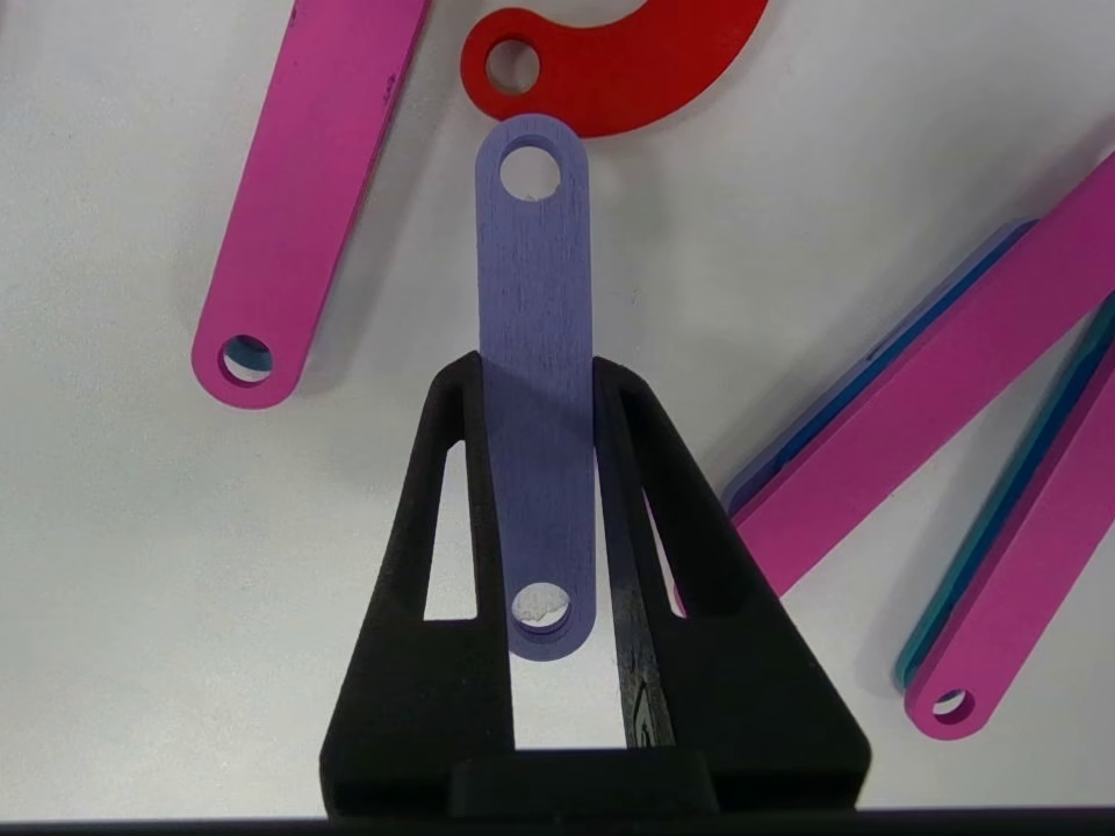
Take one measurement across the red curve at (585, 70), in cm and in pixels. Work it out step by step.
Real size ≈ 4.7 cm
Edges: (461, 78), (730, 62)
Size in pixels = sqrt((730 - 461)^2 + (78 - 62)^2) = 269 px
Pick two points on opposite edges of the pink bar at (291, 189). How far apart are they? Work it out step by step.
Real size ≈ 2.0 cm
Edges: (243, 173), (358, 212)
Size in pixels = sqrt((358 - 243)^2 + (212 - 173)^2) = 121 px
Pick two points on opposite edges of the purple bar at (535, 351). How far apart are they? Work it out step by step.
Real size ≈ 9.0 cm
Edges: (530, 115), (542, 661)
Size in pixels = sqrt((542 - 530)^2 + (661 - 115)^2) = 546 px
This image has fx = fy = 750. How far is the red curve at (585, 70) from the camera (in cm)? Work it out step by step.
Depth = focal length * real size / size in pixels = 750 * 4.7 / 269 = 13.1 cm
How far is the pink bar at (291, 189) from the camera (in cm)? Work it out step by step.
Depth = focal length * real size / size in pixels = 750 * 2.0 / 121 = 12.4 cm
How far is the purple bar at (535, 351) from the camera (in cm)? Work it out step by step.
Depth = focal length * real size / size in pixels = 750 * 9.0 / 546 = 12.4 cm
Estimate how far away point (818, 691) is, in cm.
7.0
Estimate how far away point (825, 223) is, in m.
0.146
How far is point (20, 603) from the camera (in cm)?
15.7
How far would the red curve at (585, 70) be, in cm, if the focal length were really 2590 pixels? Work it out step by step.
Depth = focal length * real size / size in pixels = 2590 * 4.7 / 269 = 45.3 cm
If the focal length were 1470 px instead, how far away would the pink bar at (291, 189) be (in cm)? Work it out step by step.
Depth = focal length * real size / size in pixels = 1470 * 2.0 / 121 = 24.3 cm
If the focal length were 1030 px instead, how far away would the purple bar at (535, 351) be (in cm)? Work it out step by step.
Depth = focal length * real size / size in pixels = 1030 * 9.0 / 546 = 17.0 cm
